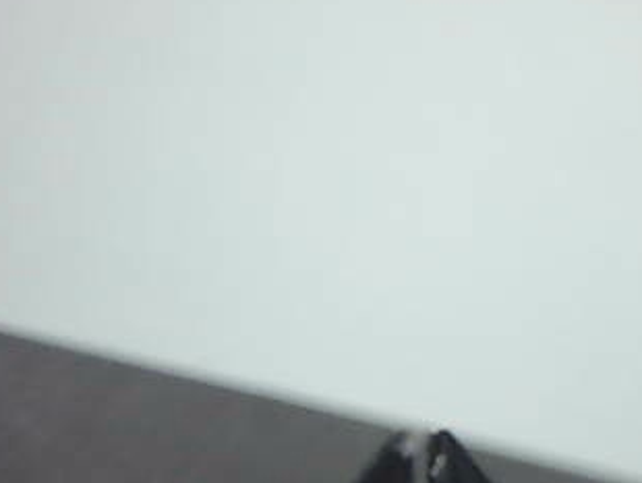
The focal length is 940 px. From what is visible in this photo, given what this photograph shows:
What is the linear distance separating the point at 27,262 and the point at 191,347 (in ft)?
0.46

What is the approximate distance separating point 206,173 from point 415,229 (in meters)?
0.17

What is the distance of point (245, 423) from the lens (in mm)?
724

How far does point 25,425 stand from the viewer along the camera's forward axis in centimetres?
62.5

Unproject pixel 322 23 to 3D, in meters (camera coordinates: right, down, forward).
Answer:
(0.001, -0.163, 0.707)

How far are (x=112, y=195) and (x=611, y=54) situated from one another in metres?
0.39

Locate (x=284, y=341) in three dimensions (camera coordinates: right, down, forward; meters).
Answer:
(-0.028, 0.079, 0.755)

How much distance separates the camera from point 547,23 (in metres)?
0.69

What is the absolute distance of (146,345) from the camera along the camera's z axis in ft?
2.50

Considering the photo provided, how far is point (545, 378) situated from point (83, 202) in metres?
0.39

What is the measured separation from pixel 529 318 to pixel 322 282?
0.551 feet

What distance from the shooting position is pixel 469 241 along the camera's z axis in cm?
73.1

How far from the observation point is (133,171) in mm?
735

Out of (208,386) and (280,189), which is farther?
(208,386)

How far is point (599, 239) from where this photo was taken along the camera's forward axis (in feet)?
2.37

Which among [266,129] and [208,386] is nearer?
[266,129]

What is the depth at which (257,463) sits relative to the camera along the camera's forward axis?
0.66m

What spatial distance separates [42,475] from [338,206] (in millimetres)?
290

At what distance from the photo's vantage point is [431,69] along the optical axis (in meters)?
0.71

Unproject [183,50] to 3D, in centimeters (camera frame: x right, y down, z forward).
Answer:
(-10.2, -14.2, 71.7)

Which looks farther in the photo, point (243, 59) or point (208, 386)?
point (208, 386)
